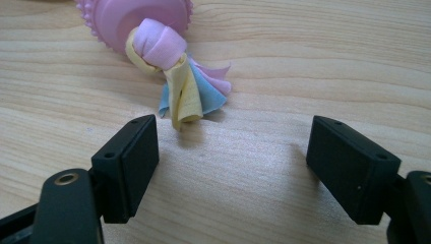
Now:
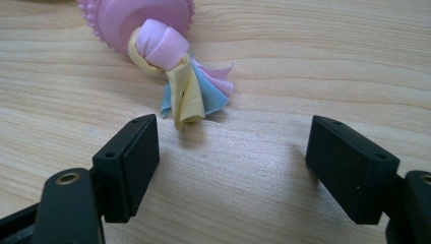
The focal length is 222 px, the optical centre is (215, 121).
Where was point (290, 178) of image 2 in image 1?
[288, 177]
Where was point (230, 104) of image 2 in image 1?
[228, 103]
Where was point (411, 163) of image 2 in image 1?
[408, 162]
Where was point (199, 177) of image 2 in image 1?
[197, 176]
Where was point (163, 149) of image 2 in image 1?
[161, 149]
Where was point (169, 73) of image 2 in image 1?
[166, 73]
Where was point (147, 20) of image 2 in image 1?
[145, 20]
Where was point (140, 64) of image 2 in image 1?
[138, 64]
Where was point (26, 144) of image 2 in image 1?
[25, 144]
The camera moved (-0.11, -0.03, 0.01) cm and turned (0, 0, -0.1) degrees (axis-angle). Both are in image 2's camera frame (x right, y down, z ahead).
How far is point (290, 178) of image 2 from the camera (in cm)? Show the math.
Match in image 1: (288, 177)
Lens distortion: small
Corrected for the turn = (288, 177) rotated by (0, 0, 0.1) degrees = (288, 177)
Parallax in x = 288 - 290 = -2 px, too small to triangulate
Depth ≈ 9.9 cm
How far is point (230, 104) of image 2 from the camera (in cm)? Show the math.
Match in image 1: (228, 103)
Lens distortion: small
Corrected for the turn = (228, 103) rotated by (0, 0, 0.1) degrees = (228, 103)
Parallax in x = 228 - 230 = -2 px, too small to triangulate
Depth ≈ 11.8 cm
